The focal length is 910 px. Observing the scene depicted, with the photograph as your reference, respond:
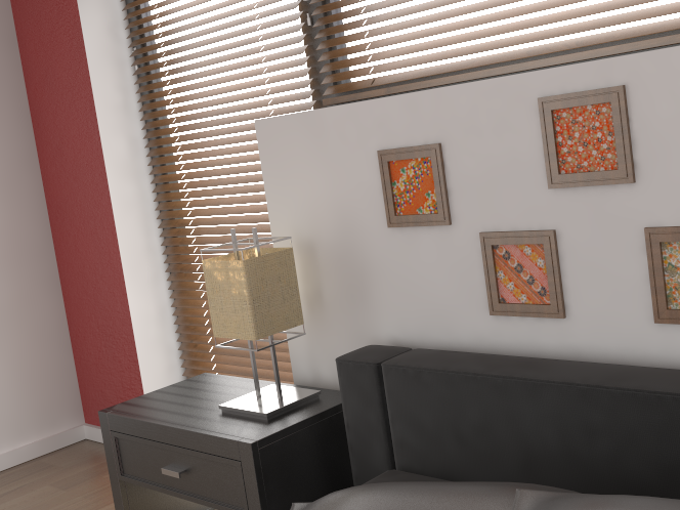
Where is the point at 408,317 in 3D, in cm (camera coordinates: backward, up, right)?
(-237, -16, 18)

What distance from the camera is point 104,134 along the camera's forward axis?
3413 mm

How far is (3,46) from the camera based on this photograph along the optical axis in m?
3.65

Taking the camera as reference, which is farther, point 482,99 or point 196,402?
point 196,402

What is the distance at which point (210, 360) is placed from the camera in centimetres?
348

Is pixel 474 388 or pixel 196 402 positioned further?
pixel 196 402

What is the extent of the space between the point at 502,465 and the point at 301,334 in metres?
0.69

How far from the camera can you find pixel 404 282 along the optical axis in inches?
92.5

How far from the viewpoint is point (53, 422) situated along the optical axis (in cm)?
380

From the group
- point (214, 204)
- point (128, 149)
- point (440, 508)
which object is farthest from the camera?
point (128, 149)

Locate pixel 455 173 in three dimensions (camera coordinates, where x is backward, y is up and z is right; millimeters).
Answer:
(-2169, 195, 276)

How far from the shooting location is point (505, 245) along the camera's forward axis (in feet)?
6.92

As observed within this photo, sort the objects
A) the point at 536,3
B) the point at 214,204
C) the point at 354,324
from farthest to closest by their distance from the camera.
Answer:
1. the point at 214,204
2. the point at 354,324
3. the point at 536,3

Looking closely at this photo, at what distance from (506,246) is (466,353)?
0.27m

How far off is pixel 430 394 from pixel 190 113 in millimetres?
1710

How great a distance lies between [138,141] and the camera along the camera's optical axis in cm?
352

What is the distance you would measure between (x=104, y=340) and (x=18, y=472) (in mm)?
600

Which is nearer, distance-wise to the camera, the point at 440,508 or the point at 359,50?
the point at 440,508

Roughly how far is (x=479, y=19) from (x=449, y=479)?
3.83ft

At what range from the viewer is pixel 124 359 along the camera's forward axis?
3583 millimetres

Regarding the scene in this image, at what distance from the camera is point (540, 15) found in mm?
2307

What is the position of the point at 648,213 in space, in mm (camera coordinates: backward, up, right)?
(-1853, 85, 631)

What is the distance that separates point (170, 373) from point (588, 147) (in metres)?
2.20
